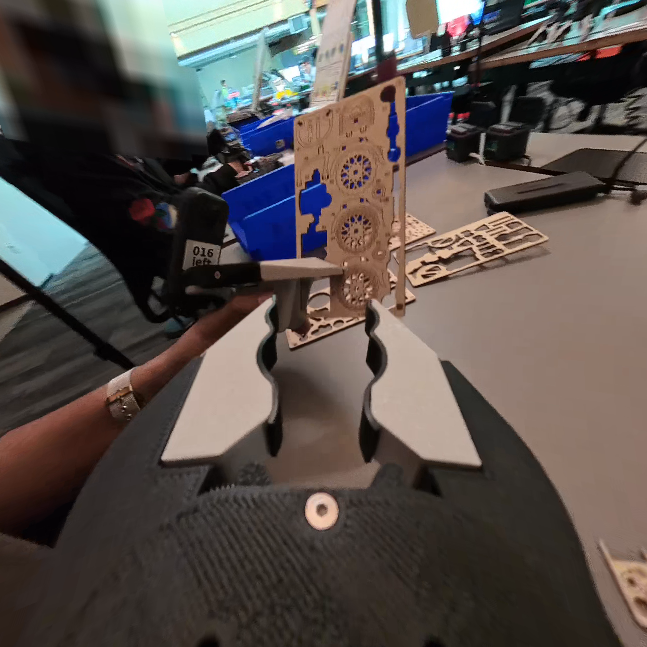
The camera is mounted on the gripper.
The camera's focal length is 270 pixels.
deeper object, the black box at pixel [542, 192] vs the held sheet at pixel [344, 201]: the black box
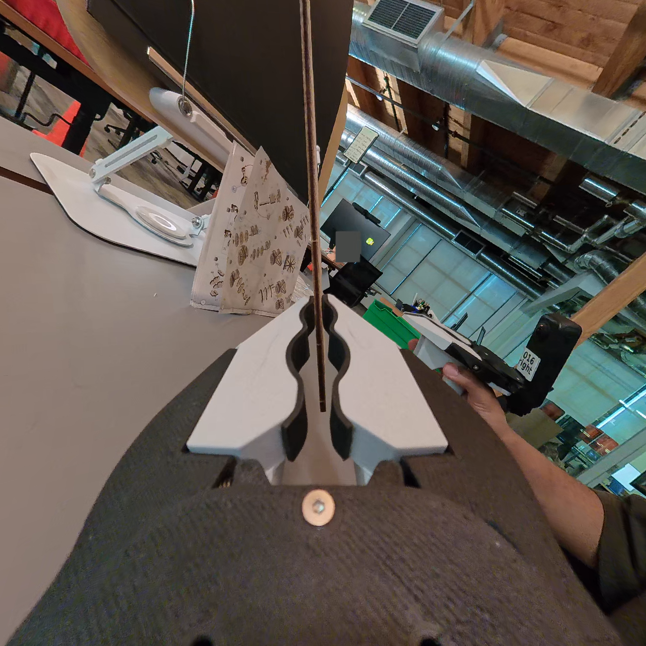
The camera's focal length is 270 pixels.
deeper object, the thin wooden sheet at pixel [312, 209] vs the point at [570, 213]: the point at [570, 213]
